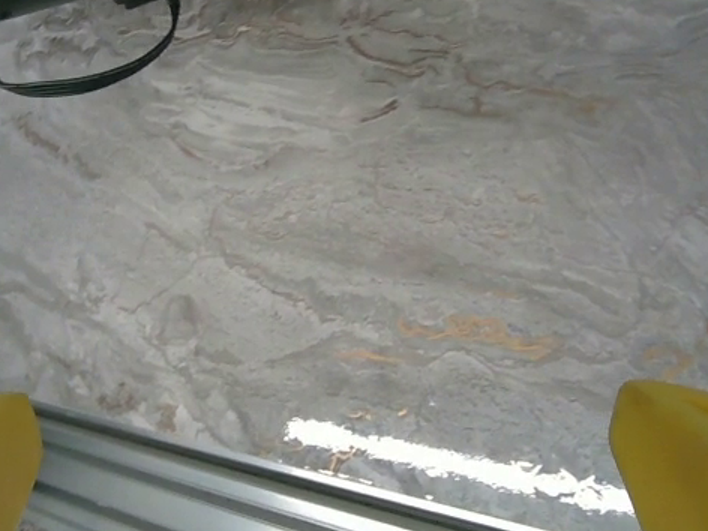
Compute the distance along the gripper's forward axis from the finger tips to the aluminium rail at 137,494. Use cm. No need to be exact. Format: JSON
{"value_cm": 19}
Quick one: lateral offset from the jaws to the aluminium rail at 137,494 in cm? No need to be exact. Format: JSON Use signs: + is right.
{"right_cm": -12}
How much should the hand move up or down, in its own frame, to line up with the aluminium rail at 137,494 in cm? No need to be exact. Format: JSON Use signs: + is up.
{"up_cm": -26}
